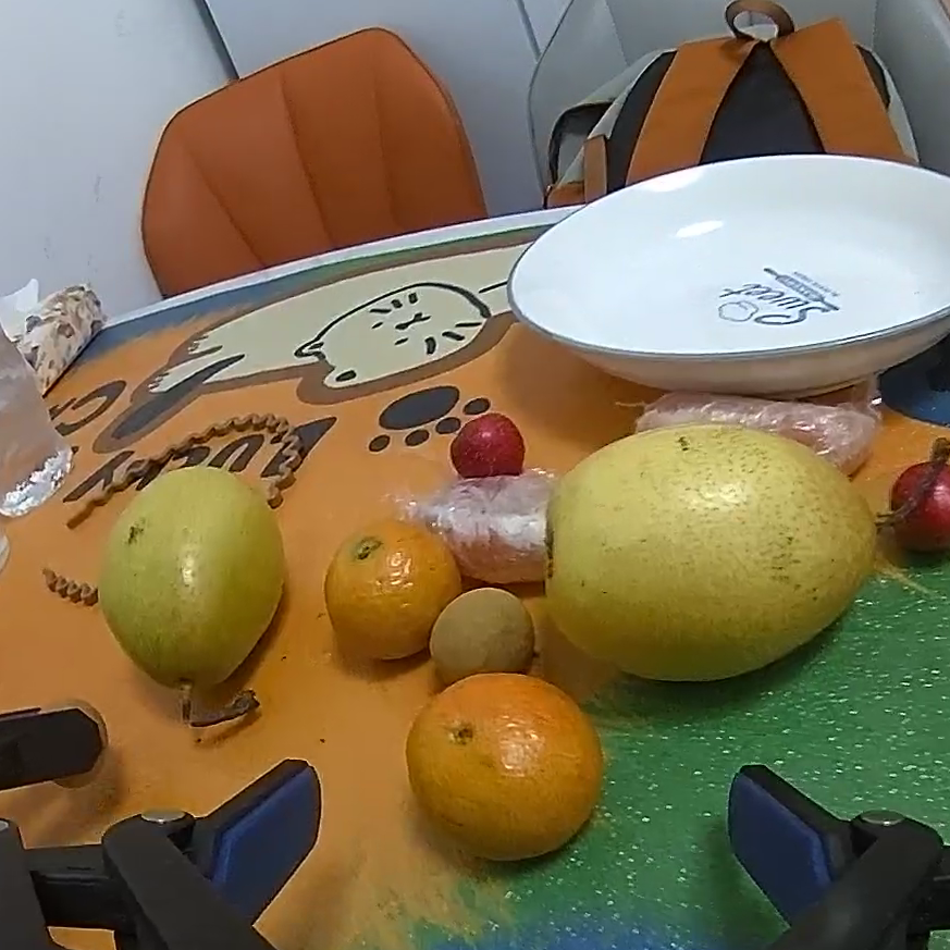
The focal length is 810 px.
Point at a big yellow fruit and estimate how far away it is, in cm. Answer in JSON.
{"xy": [701, 551], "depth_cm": 16.5}
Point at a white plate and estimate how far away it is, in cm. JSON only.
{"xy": [767, 270], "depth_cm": 33.8}
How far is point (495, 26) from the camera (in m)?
0.918
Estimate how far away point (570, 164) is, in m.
0.750
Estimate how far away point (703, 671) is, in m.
0.180
